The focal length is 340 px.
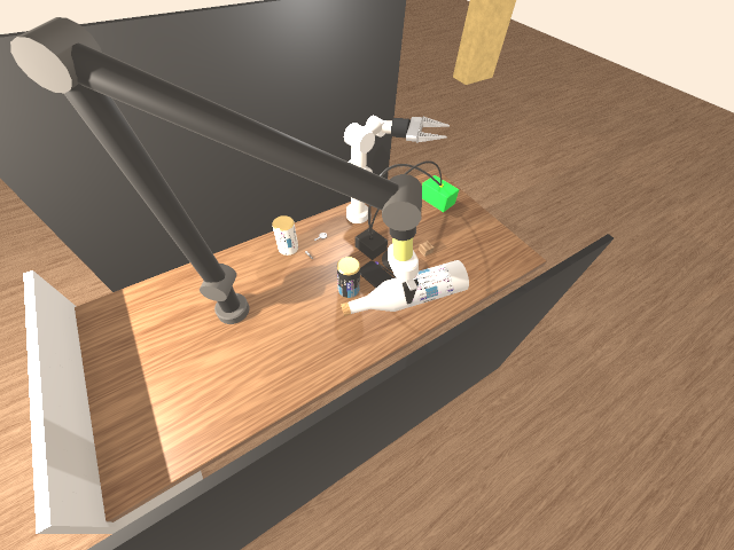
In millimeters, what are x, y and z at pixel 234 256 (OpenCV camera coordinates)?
(-434, -62, 1116)

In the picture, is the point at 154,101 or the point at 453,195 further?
the point at 453,195

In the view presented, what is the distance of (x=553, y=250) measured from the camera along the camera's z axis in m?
2.179

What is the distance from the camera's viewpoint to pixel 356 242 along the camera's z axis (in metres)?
1.136

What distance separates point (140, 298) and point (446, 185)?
3.541ft

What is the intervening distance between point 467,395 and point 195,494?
1301mm

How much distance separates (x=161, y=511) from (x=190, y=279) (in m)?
0.670

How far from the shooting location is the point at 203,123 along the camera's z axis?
0.496 meters

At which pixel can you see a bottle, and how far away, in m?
(427, 290), 0.782 m

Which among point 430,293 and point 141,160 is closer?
point 141,160

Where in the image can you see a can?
[349,276]

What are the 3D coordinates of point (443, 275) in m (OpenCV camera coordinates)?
(0.177, 0.001, 0.789)

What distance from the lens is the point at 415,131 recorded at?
1.357 meters

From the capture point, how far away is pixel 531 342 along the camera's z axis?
177.7 centimetres

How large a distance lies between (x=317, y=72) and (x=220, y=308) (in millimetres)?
905

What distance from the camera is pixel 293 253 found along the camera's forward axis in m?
1.124

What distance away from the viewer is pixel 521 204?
243.8cm

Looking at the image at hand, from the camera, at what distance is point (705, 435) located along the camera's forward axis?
60.09 inches

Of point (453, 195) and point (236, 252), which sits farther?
point (453, 195)
